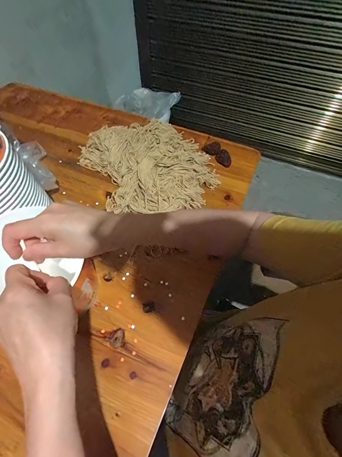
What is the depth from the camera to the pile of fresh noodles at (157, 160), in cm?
52.9
